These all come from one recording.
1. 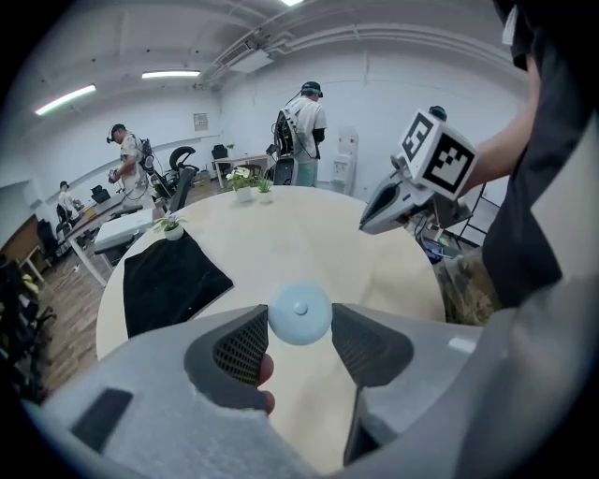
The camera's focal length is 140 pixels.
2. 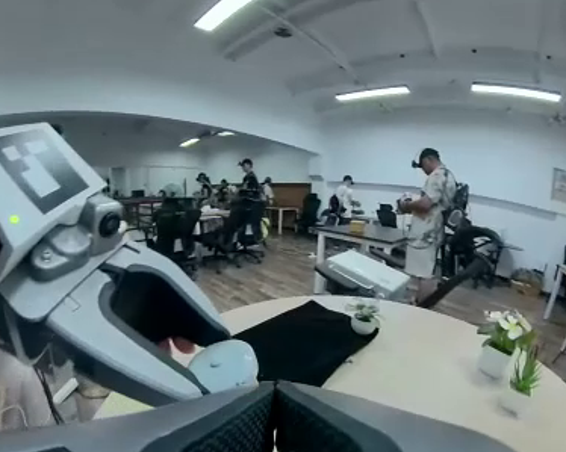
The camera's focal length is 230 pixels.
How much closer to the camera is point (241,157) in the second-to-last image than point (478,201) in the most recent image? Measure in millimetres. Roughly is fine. 837 mm
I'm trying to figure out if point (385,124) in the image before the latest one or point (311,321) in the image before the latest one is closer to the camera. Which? Point (311,321) in the image before the latest one
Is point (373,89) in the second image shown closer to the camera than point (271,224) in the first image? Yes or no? No
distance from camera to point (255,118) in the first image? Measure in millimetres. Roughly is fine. ~2867 mm
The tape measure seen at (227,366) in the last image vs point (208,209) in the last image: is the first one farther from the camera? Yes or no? No
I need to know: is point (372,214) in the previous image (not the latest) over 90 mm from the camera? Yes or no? Yes
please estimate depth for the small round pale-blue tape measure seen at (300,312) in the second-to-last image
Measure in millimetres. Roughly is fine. ~111 mm
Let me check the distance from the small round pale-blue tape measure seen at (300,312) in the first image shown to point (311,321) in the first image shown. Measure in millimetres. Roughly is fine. ~11 mm
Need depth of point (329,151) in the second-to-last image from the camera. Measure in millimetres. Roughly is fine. ~2353 mm
